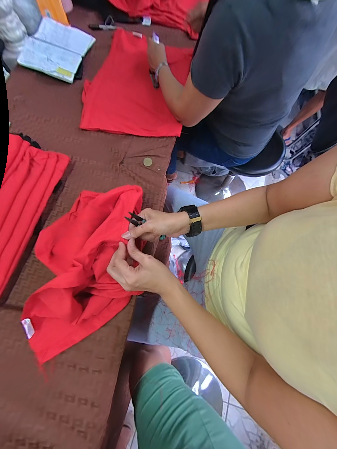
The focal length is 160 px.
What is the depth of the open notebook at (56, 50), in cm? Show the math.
Endpoints: (25, 39), (82, 61)
Actual size ≈ 22.6 cm
Apparent size = sqrt((82 - 25)^2 + (61 - 39)^2) = 61 px
Depth = focal length * actual size / apparent size = 160 * 22.6 / 61 = 59.3 cm
